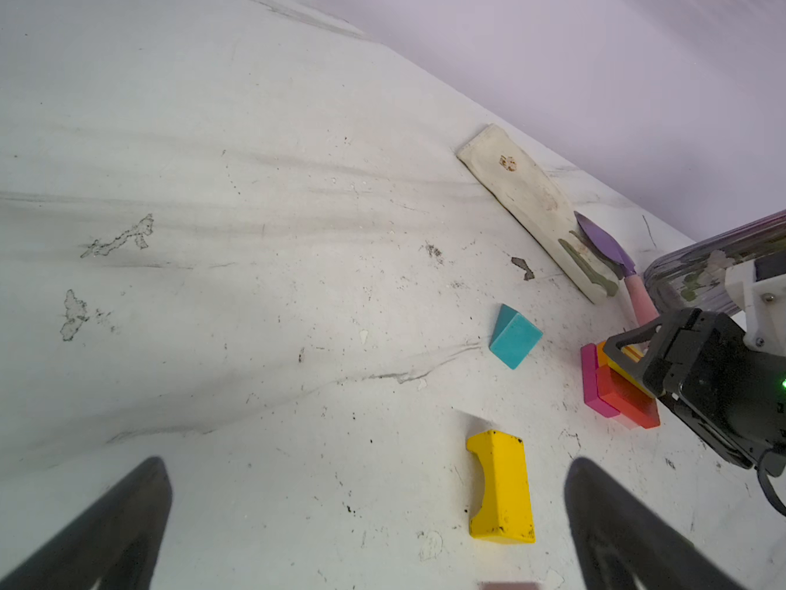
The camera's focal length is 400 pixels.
For a viewer looking at a mirror reflection of this photo, which item sits on the right-hand side, the orange block seen at 625,397 or the plain yellow block seen at 504,519? Answer: The plain yellow block
Is the claim 'the orange block seen at 625,397 is not on the right side of the photo' correct? Answer: No
If the camera turned toward the teal block seen at 516,337 and badly overshot, from which edge of the view would the teal block seen at 516,337 leave, right or left? Answer: Left
For 'the gripper does not have the teal block seen at 516,337 on its ___ side' to be accurate in the camera view, which word goes in the blank, right or left? Answer: Left
